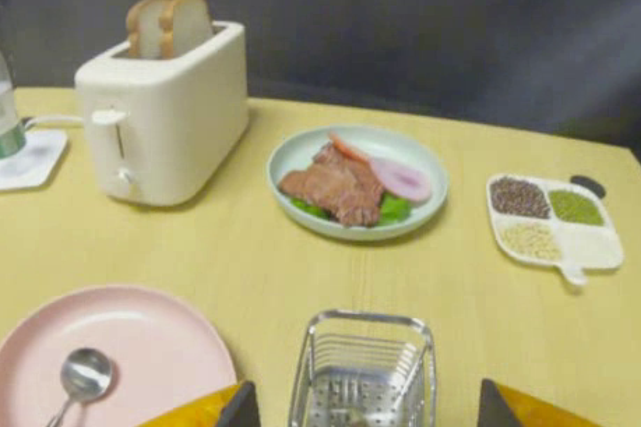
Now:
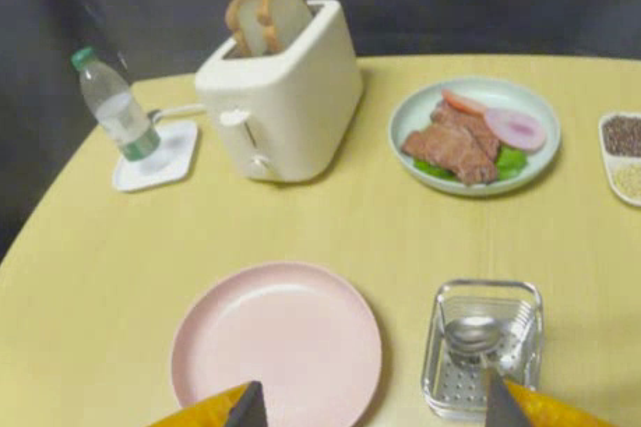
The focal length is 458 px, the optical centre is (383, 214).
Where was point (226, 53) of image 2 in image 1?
[117, 53]
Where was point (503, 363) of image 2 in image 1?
[379, 418]
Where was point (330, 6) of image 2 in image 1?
[234, 28]
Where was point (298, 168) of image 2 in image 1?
[164, 189]
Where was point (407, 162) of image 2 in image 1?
[283, 199]
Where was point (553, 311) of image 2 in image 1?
[438, 359]
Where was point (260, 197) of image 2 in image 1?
[118, 218]
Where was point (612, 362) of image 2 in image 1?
hidden
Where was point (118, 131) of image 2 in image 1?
out of view
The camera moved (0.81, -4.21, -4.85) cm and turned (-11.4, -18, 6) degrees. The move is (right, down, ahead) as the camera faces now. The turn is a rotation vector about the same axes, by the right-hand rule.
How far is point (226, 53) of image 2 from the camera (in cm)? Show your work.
Same point in image 1: (117, 53)
Lens distortion: too large to triangulate
Estimated depth ≈ 47.3 cm
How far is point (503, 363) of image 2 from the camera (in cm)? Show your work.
Same point in image 1: (379, 418)
Lens distortion: too large to triangulate
Estimated depth ≈ 35.0 cm
